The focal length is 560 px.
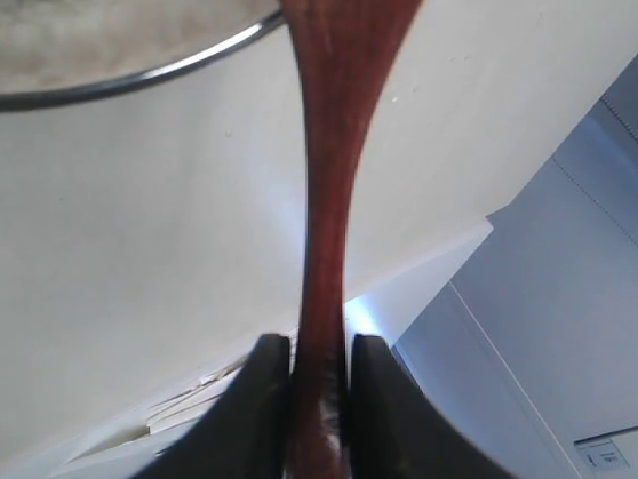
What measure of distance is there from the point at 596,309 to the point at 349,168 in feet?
3.539

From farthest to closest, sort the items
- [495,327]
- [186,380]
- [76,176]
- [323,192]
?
[495,327] > [186,380] > [76,176] > [323,192]

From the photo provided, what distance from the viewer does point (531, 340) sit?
127.0 cm

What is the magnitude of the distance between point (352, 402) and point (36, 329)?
0.864 ft

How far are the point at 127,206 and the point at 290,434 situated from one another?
181 mm

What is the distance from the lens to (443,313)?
5.034 feet

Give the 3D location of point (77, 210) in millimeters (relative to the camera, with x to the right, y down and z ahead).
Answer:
(-103, -12, 244)

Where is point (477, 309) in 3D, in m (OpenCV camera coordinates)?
(0.385, 0.169, 1.373)

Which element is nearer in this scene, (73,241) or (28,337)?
(73,241)

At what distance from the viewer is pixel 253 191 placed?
0.310 metres

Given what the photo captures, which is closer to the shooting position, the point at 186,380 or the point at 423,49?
the point at 423,49

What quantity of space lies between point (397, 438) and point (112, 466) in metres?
0.753

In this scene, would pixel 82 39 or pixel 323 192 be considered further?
pixel 82 39

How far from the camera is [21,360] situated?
0.336m

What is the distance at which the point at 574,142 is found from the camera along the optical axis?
896 mm

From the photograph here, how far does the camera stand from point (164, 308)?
0.380 meters

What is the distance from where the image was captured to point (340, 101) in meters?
0.091

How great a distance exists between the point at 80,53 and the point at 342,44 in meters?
0.122

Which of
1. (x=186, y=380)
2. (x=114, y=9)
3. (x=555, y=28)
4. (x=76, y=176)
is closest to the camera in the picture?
(x=114, y=9)

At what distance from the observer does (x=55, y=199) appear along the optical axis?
0.754 feet

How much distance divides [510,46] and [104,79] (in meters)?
0.236

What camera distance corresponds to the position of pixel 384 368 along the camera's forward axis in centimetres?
10.0

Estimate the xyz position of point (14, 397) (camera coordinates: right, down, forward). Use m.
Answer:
(-0.197, 0.102, 0.373)
